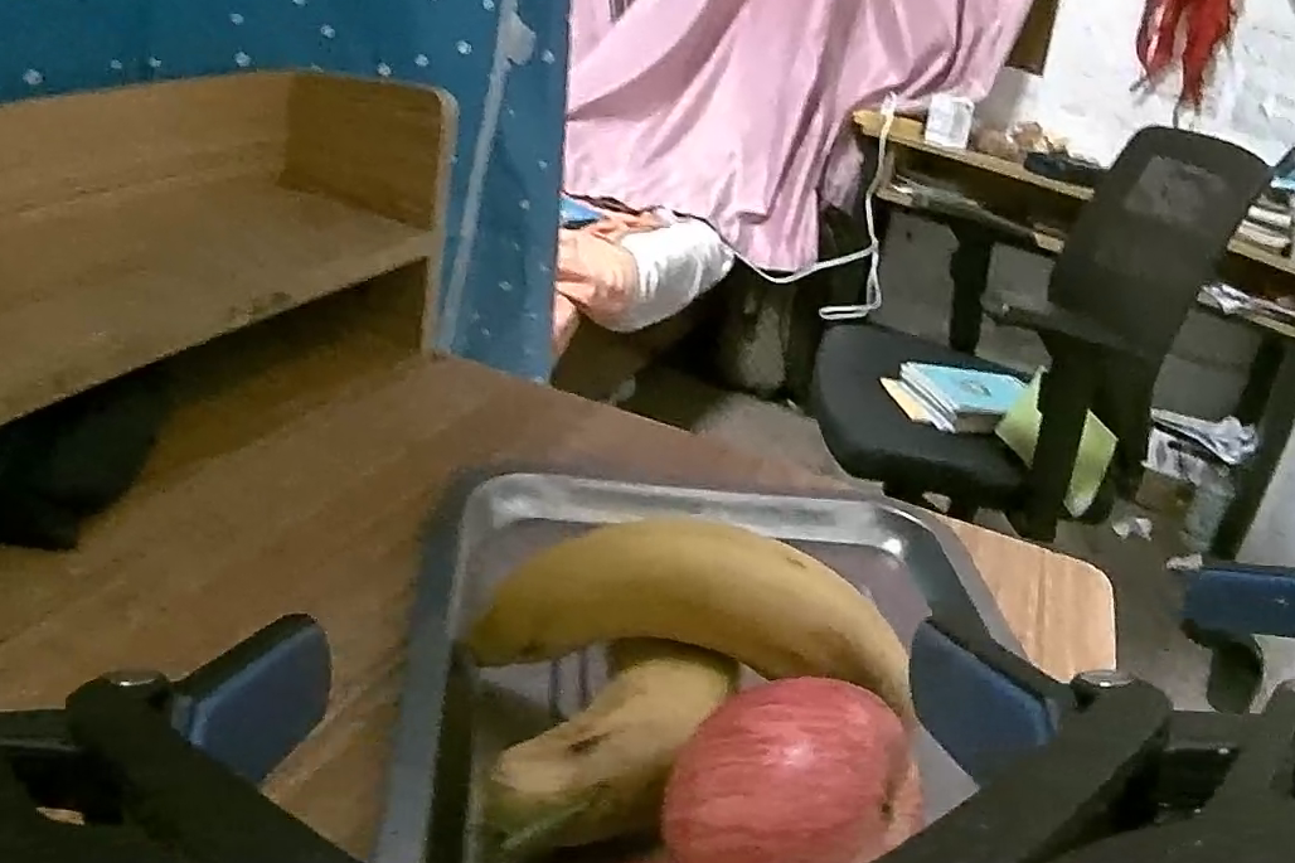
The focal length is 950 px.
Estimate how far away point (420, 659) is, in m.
0.259
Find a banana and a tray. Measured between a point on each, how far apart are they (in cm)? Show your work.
Banana: at (711, 585), depth ≈ 23.8 cm
Tray: at (459, 709), depth ≈ 25.2 cm
Gap in the image plane ≈ 7.9 cm
Depth gap = 25.2 − 23.8 = 1.4 cm
Distance = √(gap in the image plane² + depth gap²) = √(7.9² + 1.4²) = 8.0 cm
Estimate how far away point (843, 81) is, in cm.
208.2
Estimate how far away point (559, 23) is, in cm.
57.7
